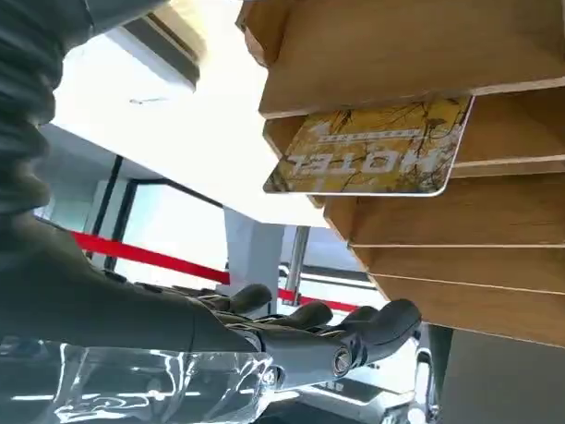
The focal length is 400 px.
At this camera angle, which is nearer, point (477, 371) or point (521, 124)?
point (521, 124)

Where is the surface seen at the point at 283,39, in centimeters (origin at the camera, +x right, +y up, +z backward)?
(0.1, 6.9, -16.0)

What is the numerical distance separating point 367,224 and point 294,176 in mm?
89

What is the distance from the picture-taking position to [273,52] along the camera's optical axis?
158 millimetres

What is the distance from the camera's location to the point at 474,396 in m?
0.29

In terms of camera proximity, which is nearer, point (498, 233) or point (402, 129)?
point (402, 129)

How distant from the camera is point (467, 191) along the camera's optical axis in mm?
168

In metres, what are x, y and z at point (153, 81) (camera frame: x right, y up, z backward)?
(-0.079, 0.081, -0.257)

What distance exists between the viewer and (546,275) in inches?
6.33

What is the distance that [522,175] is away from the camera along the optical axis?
156 mm

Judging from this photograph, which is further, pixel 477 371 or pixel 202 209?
pixel 202 209

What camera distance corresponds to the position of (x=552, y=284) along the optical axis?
15.8 centimetres

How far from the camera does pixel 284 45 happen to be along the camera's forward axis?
158 mm

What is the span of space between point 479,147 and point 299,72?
0.224 feet

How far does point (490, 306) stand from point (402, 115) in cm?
13.5

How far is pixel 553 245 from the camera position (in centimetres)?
13.9

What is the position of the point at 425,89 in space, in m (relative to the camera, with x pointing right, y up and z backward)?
(0.041, 0.035, -0.111)

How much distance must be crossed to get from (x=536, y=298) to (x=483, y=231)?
0.202ft

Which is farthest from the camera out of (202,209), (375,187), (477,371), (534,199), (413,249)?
(202,209)

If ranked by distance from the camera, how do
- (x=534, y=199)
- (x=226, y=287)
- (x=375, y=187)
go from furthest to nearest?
(x=226, y=287)
(x=534, y=199)
(x=375, y=187)

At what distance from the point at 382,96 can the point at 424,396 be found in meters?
2.25

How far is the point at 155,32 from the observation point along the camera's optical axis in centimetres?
24.0
